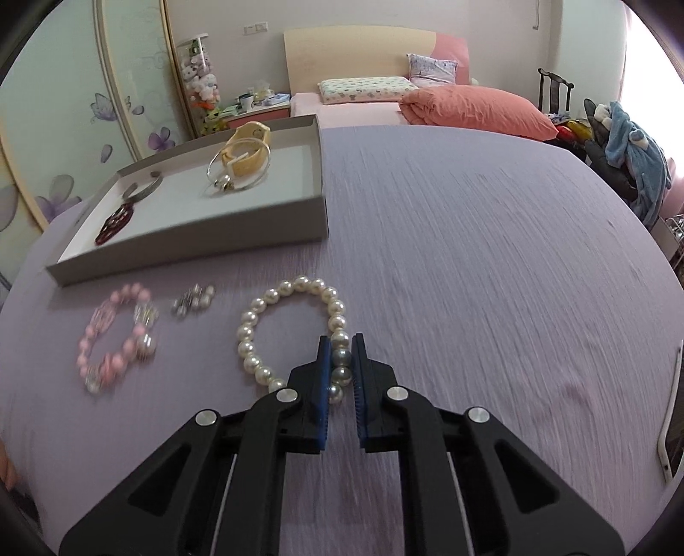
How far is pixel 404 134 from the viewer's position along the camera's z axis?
305 mm

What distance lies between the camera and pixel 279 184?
0.232 m

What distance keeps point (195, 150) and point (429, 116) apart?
3.206ft

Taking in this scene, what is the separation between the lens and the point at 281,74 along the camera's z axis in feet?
5.050

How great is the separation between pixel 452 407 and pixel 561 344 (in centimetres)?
8.6

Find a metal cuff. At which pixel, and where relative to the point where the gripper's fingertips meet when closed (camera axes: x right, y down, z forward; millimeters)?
(145, 190), offset (-250, -147, 126)

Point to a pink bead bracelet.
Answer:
[116, 338]

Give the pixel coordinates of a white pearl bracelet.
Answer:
[274, 300]

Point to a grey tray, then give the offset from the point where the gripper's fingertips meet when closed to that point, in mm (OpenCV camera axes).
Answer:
(257, 227), offset (-55, -69, 31)

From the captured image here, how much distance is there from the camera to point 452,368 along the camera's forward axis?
0.387 feet

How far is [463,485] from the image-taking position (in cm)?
4.9

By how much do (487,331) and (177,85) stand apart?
236.3 centimetres

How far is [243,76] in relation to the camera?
1.493 m

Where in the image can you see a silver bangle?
[244, 163]

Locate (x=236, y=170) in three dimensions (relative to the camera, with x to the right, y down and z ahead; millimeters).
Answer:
(-108, -110, 240)

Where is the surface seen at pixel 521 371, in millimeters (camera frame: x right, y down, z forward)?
(96, 50, 111)

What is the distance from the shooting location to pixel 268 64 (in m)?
1.459

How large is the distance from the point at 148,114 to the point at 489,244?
1.887 meters

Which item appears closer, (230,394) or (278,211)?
(230,394)

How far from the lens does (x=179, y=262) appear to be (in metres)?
0.177

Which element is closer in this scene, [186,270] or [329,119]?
[186,270]

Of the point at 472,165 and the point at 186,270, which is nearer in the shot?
the point at 186,270

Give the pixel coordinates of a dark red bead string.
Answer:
[114, 220]
